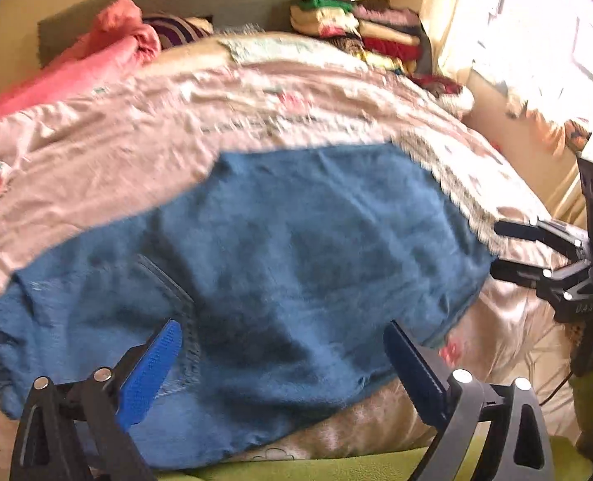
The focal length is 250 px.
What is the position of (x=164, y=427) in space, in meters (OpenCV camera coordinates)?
(-0.074, 0.106, 0.099)

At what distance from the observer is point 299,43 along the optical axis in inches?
39.90

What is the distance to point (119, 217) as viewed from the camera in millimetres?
193

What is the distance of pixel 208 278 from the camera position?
15.8 centimetres

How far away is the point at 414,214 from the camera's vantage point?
0.735ft

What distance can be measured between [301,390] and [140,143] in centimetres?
32.2

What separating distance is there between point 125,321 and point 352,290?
15.6 centimetres

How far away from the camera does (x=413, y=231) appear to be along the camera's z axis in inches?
8.40

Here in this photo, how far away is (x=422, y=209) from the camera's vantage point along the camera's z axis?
0.231m

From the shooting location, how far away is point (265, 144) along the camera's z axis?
28.2 cm

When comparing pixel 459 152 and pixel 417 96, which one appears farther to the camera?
pixel 417 96

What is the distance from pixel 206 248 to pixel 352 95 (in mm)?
417

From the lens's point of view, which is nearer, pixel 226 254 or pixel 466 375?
pixel 466 375

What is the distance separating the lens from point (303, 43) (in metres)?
1.008

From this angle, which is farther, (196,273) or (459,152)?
(459,152)

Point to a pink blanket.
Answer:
[91, 59]

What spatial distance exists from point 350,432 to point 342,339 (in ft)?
0.227

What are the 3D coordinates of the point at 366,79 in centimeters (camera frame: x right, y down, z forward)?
(19.6, -44.2, 57.2)
